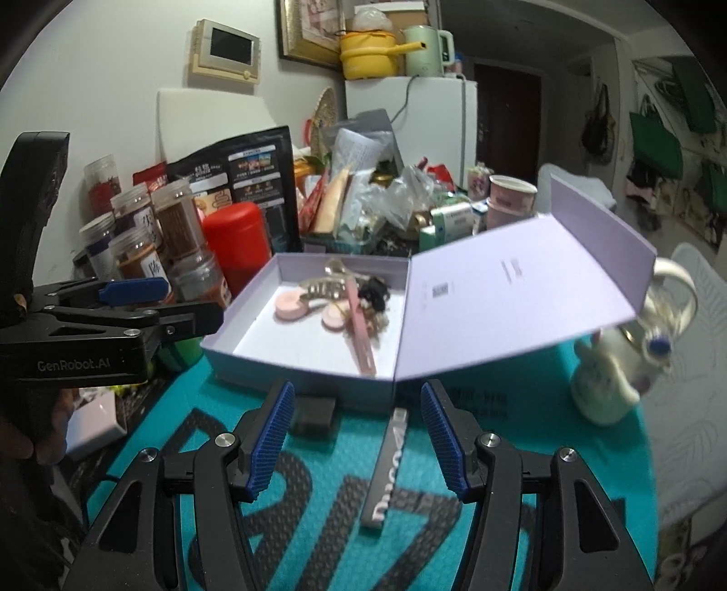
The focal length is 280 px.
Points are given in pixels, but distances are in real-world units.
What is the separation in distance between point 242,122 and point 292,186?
0.277 meters

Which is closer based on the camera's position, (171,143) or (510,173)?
(171,143)

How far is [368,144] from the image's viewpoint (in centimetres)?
55.5

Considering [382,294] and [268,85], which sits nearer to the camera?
[382,294]

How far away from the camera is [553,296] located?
0.207 meters

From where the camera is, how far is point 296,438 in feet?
0.840

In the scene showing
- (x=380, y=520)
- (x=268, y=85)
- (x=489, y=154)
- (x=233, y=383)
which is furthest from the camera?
(x=489, y=154)

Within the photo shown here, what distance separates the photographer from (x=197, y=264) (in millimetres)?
334

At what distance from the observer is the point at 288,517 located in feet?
0.623

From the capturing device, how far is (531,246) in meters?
0.275

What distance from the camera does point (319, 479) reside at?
0.221m

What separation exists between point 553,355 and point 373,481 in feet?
0.951

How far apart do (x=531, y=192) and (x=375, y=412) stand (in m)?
0.412

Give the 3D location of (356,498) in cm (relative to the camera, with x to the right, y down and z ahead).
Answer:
(-0.1, 16.4, 20.5)

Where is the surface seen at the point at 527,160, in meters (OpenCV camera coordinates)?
(2.223, -1.971, 2.791)

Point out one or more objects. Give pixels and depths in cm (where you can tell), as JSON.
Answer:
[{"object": "long flat dark clip", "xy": [391, 468], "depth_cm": 20.3}, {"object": "small dark block", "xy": [314, 412], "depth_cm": 24.3}, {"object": "white rabbit-shaped mug", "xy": [609, 382]}]

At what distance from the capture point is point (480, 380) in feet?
0.972

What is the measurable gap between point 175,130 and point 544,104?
3871 millimetres
